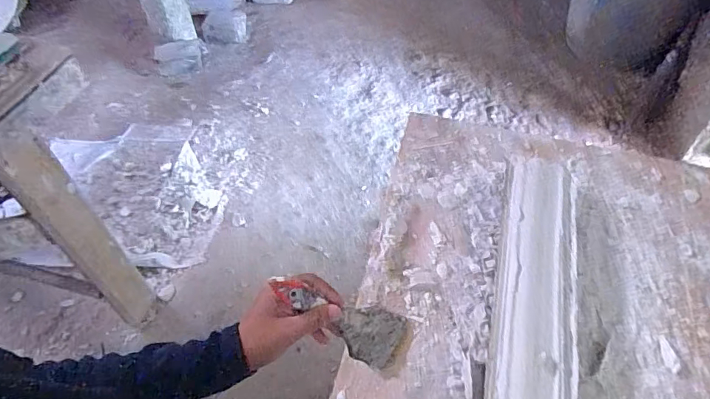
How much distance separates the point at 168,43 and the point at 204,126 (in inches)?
23.70

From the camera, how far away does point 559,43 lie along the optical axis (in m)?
2.246

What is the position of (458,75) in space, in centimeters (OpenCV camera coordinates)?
(47.9, -57.5, 214.0)

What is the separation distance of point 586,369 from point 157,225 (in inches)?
57.00

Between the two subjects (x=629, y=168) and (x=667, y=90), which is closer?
(x=629, y=168)

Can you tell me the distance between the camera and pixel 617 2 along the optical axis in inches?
79.58

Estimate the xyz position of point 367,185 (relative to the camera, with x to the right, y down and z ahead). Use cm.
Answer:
(5.0, -5.3, 177.6)

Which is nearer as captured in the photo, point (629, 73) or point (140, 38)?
point (629, 73)

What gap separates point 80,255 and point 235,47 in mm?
1549

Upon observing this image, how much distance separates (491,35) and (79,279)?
2.116 meters

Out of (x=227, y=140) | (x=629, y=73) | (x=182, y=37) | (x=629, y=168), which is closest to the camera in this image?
(x=629, y=168)

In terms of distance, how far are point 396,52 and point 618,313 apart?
1870 mm

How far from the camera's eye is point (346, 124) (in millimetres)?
2005

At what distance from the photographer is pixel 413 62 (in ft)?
7.266

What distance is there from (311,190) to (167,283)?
60.7cm

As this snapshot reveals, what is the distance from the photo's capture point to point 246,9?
2.463 metres

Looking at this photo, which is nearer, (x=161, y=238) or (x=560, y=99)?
(x=161, y=238)

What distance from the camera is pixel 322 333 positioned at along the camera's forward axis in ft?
1.535

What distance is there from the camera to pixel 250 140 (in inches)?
76.05

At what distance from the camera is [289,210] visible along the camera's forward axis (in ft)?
5.583

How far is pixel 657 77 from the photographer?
203.1 centimetres

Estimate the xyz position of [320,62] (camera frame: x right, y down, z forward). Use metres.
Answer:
(-0.166, -0.662, 2.224)

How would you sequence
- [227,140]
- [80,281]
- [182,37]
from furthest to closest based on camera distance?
[182,37] > [227,140] > [80,281]
